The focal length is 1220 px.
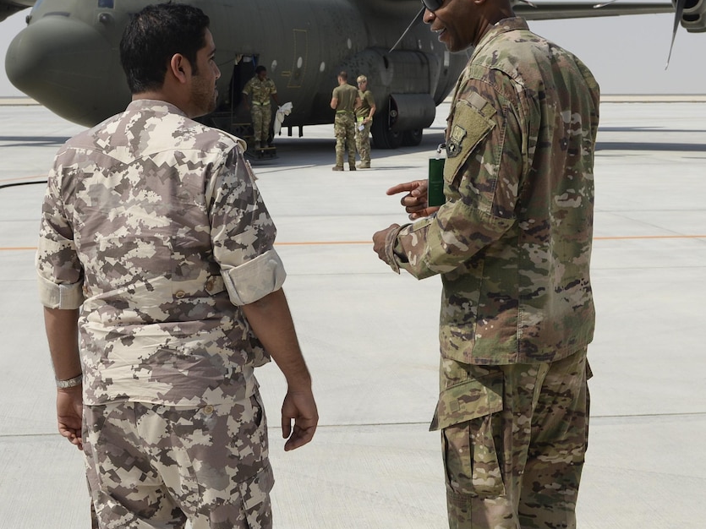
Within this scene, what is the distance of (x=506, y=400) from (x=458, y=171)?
2.00 ft

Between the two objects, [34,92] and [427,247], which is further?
[34,92]

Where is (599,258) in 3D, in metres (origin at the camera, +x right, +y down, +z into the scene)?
(2.13, -0.06, 10.40)

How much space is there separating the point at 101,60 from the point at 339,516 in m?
14.8

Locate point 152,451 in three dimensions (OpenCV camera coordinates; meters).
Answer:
(-0.47, 0.44, 2.93)

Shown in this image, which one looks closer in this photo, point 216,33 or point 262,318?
point 262,318

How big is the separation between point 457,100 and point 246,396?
917 mm

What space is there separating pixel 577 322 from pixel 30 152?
24.7 meters

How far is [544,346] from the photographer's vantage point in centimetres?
314

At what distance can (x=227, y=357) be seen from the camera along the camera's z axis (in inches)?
116

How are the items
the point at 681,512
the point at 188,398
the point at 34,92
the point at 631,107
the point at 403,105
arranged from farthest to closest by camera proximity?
the point at 631,107, the point at 403,105, the point at 34,92, the point at 681,512, the point at 188,398

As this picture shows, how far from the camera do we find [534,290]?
3127mm

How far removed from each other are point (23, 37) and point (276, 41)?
15.5 ft

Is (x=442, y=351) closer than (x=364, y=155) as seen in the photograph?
Yes

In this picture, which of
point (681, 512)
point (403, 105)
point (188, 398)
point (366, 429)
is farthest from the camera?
point (403, 105)

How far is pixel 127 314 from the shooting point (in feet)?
9.71

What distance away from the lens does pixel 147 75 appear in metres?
3.03

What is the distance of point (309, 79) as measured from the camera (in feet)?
74.9

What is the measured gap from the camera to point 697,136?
31127 millimetres

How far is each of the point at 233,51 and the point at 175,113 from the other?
1759cm

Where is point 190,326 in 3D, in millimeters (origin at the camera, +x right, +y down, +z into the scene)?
(-382, 147, 2936)

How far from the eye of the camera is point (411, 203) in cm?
324

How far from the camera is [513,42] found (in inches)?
123
